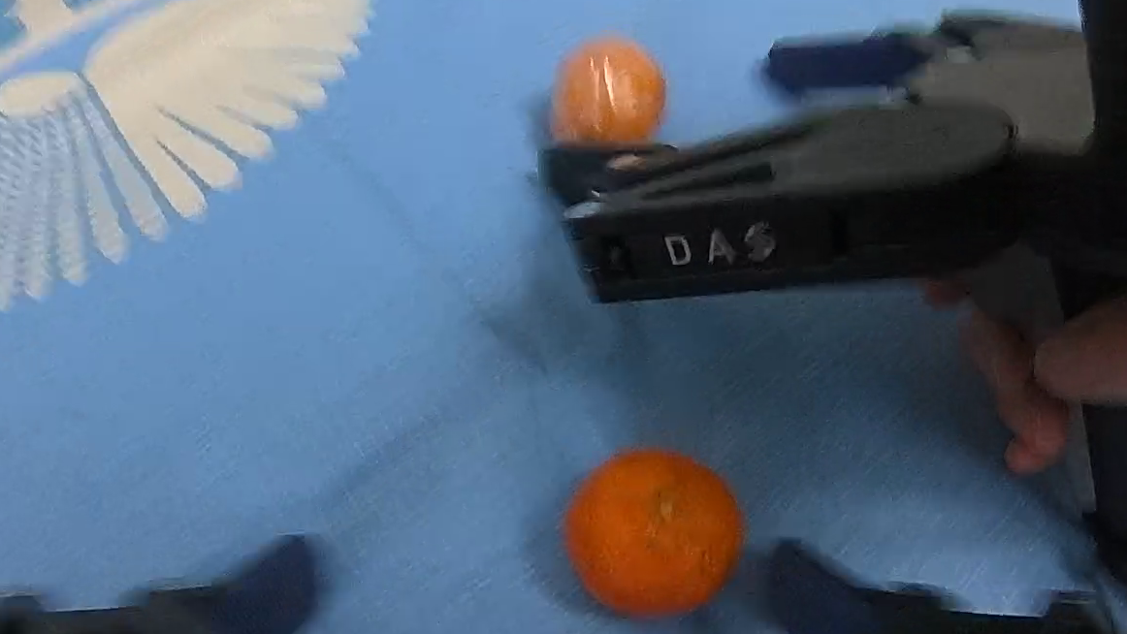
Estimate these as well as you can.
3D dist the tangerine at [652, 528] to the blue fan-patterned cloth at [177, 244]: 156 mm
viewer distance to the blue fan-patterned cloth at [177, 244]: 190 mm
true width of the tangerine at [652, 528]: 35 mm
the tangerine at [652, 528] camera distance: 134 mm
